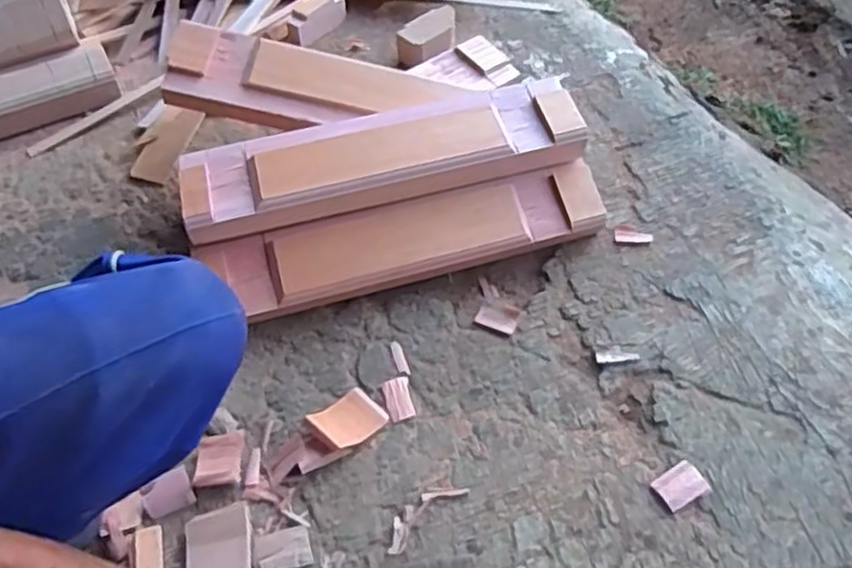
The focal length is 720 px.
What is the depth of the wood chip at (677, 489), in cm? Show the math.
Edge pixels: (662, 499), (700, 472)
Physical size ≈ 4.7 cm
Size in the image = √((700 - 662)² + (499 - 472)²) = 47 px
Distance from the camera = focal length · physical size / size in the image = 720 · 4.7 / 47 = 72.0 cm
